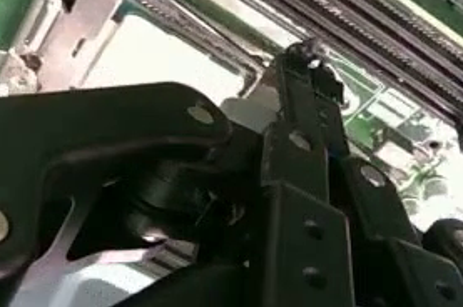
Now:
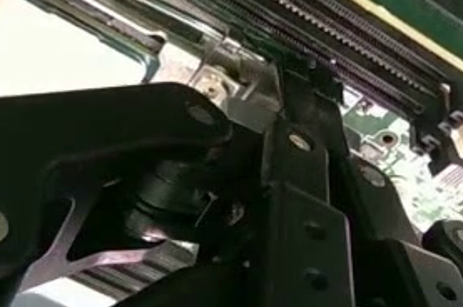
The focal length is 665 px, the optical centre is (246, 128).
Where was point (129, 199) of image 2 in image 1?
on the gripper
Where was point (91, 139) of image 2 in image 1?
on the gripper
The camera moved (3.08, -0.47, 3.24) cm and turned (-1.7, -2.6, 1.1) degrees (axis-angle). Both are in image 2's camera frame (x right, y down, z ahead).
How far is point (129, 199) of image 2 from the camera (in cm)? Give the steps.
Match in image 1: it moves with the camera, so can't triangulate
Depth by eye ≈ 10.6 cm
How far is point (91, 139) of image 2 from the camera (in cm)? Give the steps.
Match in image 1: it moves with the camera, so can't triangulate
Depth by eye ≈ 9.3 cm
